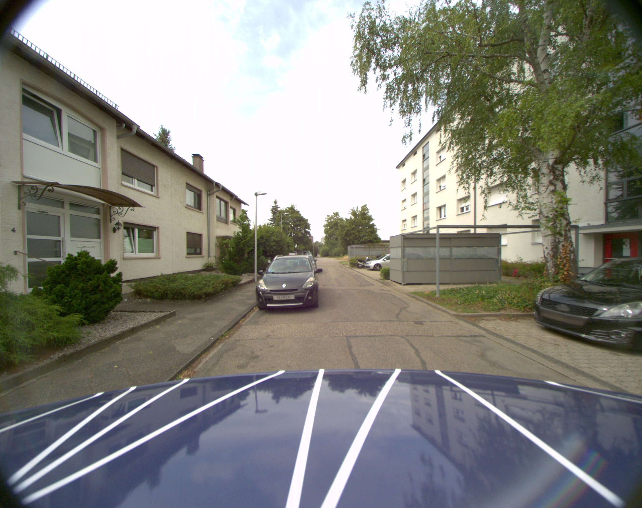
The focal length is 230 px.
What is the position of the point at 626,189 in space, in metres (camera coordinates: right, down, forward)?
(13.26, -2.92, 9.83)

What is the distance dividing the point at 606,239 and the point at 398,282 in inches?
350

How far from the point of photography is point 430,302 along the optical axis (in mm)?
7148

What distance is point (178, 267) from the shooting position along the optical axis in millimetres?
11799

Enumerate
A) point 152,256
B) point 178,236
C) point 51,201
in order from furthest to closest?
point 178,236, point 152,256, point 51,201

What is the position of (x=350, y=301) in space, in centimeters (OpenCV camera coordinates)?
(95, 151, 759)

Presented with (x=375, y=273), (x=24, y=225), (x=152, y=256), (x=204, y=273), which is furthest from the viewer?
(x=375, y=273)

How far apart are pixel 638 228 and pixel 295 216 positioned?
134ft

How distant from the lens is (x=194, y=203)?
1371 centimetres

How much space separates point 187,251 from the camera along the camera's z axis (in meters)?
12.9

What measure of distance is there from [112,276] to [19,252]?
2918 millimetres

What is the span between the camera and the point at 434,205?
23.1 metres

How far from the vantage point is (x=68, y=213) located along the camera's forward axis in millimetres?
6340

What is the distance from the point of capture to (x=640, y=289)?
4.60 meters

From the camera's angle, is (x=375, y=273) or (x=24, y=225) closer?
(x=24, y=225)

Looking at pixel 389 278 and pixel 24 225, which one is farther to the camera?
pixel 389 278

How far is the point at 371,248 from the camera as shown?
2588 cm

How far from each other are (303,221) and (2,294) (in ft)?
146

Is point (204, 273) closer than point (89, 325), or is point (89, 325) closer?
point (89, 325)

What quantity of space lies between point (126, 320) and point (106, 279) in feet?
4.19

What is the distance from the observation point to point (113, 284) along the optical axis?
15.1 feet

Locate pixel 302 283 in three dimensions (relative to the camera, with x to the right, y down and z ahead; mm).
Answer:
(-515, 719, 5931)

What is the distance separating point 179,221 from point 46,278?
351 inches
